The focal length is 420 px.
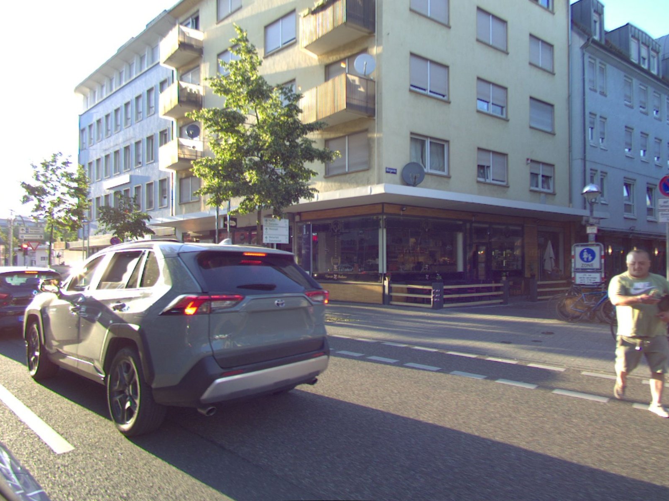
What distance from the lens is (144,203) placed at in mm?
27714

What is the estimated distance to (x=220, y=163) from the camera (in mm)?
12860

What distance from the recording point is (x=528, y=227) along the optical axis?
2005 centimetres

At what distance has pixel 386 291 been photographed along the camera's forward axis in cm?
1477

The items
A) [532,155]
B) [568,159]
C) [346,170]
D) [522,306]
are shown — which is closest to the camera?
[522,306]

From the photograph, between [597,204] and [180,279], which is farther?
[597,204]

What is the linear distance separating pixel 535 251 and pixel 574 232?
352cm

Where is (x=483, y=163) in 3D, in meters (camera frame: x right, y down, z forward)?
(6.57, -3.77, 18.47)

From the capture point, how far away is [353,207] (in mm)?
15981

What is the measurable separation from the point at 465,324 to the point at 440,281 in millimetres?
2840

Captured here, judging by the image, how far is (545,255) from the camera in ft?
60.5

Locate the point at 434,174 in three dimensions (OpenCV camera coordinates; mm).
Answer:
(3980, -2931, 16605)

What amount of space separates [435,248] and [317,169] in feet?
31.6

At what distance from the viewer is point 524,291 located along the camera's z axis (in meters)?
19.7

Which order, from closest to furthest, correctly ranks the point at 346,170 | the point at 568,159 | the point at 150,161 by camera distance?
the point at 346,170
the point at 568,159
the point at 150,161

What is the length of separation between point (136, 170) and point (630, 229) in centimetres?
3179

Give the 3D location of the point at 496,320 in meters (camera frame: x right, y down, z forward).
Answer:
(4.45, 1.87, 11.47)

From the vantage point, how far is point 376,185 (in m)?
13.1

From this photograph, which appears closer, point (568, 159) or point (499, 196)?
point (499, 196)

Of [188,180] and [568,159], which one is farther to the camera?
[188,180]

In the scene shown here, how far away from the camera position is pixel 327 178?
17.0m

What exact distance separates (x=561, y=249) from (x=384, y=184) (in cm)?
1441

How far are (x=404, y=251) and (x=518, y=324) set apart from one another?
38.2 feet
